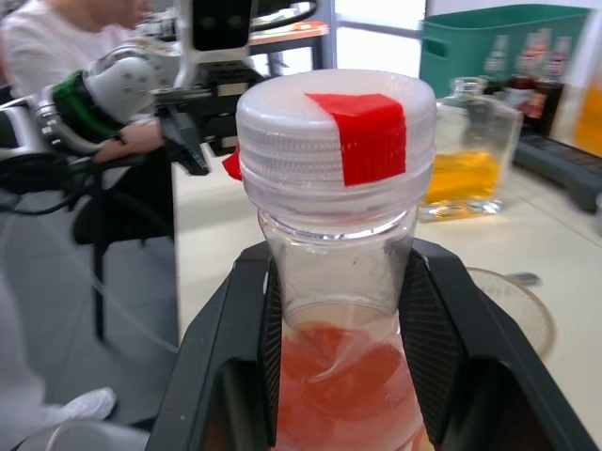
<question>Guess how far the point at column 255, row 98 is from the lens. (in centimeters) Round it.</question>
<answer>approx. 7 cm</answer>
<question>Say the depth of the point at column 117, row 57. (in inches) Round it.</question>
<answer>approx. 12 in</answer>
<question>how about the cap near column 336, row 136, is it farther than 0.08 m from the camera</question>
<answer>no</answer>
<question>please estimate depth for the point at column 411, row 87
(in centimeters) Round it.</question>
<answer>approx. 7 cm</answer>
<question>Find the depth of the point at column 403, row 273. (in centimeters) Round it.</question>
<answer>approx. 8 cm</answer>
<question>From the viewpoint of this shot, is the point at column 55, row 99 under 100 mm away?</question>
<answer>no</answer>
